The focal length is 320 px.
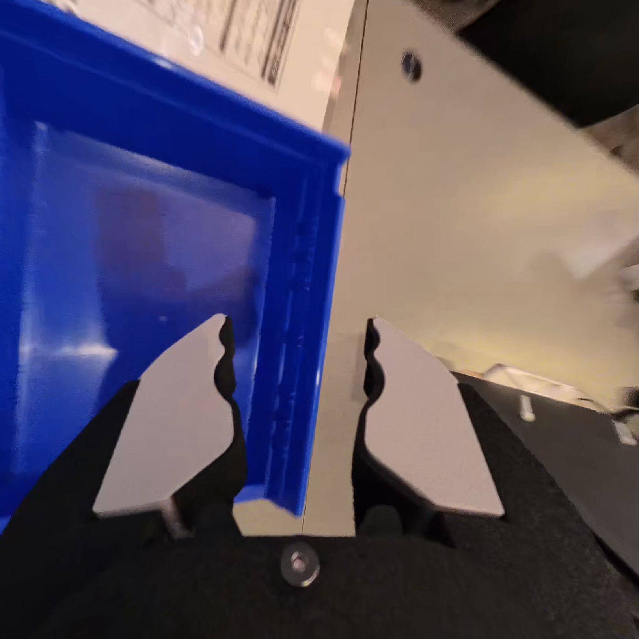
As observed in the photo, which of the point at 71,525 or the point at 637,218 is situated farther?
the point at 637,218

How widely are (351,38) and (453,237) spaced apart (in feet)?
0.892

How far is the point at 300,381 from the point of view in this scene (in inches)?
9.91

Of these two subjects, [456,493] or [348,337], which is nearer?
[456,493]

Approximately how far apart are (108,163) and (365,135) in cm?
28.0

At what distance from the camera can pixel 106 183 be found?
24.5 centimetres

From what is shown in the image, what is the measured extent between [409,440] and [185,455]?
0.050 metres

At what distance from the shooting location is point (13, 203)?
19.8cm

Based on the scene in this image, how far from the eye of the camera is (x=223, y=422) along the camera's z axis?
2.91 inches

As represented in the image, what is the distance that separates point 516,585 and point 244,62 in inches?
14.76

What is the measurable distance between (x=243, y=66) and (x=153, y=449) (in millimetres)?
339

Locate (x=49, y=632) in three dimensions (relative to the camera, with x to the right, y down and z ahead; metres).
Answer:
(-0.036, 0.041, 0.037)

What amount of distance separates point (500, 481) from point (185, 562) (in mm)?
61

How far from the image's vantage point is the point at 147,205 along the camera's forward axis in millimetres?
261

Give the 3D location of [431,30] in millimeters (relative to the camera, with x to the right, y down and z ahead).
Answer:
(140, -363, 445)

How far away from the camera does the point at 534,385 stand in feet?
1.437

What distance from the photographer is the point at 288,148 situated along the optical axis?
0.786ft

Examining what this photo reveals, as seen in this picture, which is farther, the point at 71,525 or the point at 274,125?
the point at 274,125

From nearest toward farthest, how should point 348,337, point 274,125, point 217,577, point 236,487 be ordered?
point 217,577
point 236,487
point 274,125
point 348,337

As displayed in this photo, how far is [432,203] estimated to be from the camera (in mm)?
464

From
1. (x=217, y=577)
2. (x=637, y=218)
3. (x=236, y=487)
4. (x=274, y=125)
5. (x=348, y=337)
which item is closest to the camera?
(x=217, y=577)

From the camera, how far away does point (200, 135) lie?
227mm

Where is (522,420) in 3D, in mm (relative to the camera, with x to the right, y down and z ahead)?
(194, 99, 310)
